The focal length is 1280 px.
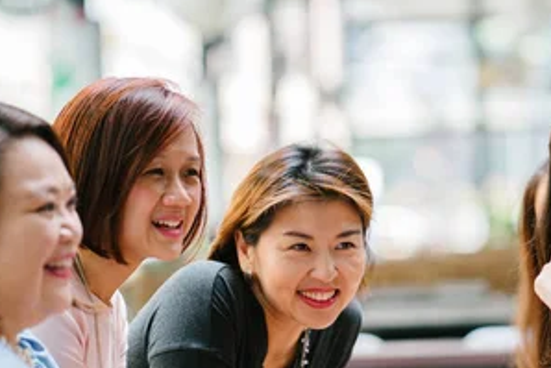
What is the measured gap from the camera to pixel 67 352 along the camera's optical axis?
2.08 metres

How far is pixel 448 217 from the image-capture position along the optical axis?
69.8 feet

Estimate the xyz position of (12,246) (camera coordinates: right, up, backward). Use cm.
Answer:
(-30, -7, -145)

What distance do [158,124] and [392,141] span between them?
1945 centimetres

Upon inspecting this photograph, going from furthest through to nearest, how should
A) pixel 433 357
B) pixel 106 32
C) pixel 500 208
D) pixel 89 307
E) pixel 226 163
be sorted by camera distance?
pixel 500 208 > pixel 226 163 > pixel 106 32 > pixel 433 357 > pixel 89 307

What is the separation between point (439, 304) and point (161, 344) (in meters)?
7.31

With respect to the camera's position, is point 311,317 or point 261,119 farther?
point 261,119

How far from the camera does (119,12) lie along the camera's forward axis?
12576 millimetres

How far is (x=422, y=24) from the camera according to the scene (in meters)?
21.7

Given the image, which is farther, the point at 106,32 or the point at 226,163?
the point at 226,163

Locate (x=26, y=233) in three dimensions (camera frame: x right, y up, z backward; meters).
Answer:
(-0.28, -0.06, -1.45)

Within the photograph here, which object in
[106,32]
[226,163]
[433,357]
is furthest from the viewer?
[226,163]

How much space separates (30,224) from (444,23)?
2062cm

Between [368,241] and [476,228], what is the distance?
60.7 feet

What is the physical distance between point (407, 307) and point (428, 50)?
12.9m

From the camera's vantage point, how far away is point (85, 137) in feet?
7.05

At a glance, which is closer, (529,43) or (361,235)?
(361,235)

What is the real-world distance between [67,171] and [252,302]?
999 millimetres

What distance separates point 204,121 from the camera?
2.31 meters

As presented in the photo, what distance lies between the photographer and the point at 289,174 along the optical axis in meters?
2.48

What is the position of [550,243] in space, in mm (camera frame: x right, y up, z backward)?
(550, -118, -2548)

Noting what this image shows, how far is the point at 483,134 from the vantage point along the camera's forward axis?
21257mm

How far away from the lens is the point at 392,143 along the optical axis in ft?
70.6
